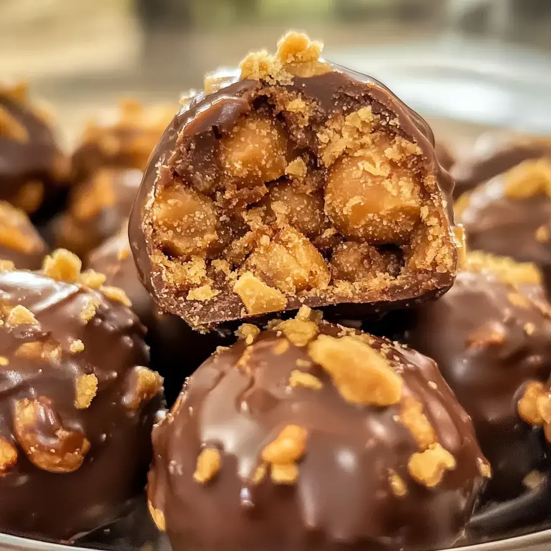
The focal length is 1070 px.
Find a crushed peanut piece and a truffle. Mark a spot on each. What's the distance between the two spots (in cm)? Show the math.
Crushed peanut piece: pixel (358, 370), depth ≈ 11.5 cm
Truffle: pixel (293, 196), depth ≈ 12.6 cm
Difference across the image ≈ 2.1 cm
Depth difference = 12.6 − 11.5 = 1.1 cm
Straight-line distance = √(difference across the image² + depth difference²) = √(2.1² + 1.1²) = 2.4 cm
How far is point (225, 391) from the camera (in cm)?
11.7
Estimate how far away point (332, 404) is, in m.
0.114
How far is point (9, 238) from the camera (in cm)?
15.9
